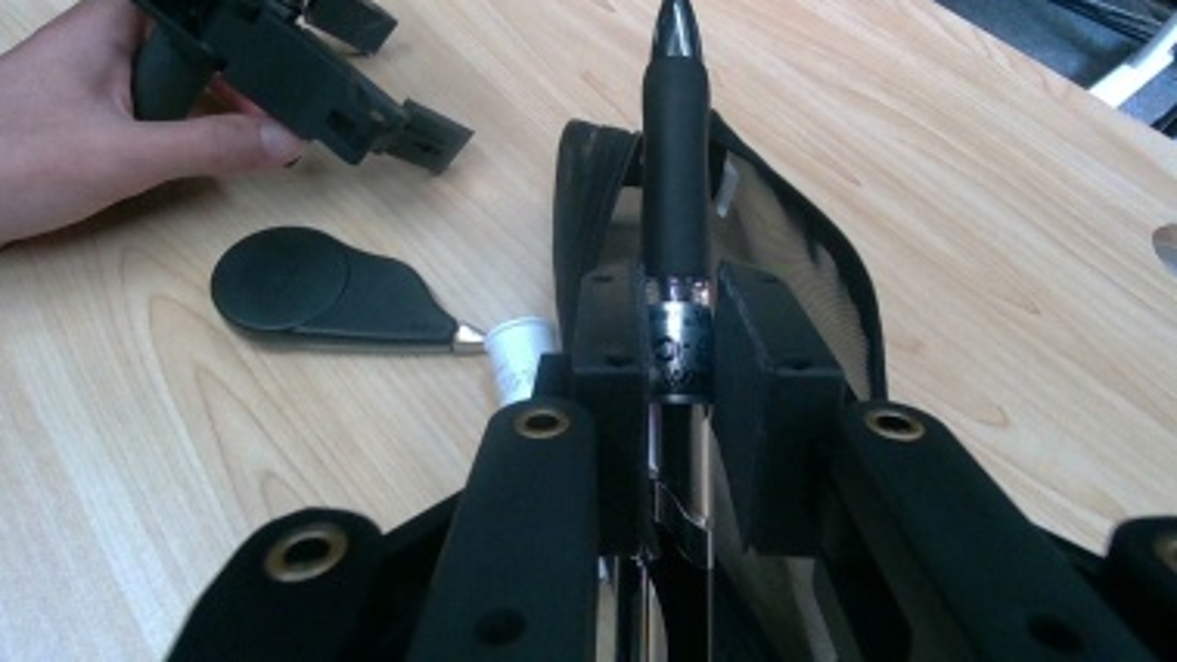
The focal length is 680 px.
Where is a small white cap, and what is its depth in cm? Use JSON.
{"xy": [523, 340], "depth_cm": 23.1}
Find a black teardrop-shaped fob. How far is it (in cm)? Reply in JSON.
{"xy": [299, 287], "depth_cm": 24.4}
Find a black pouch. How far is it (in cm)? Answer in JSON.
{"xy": [594, 166], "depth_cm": 22.3}
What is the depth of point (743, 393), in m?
0.086
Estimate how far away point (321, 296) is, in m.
0.244
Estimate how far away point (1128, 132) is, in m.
0.388
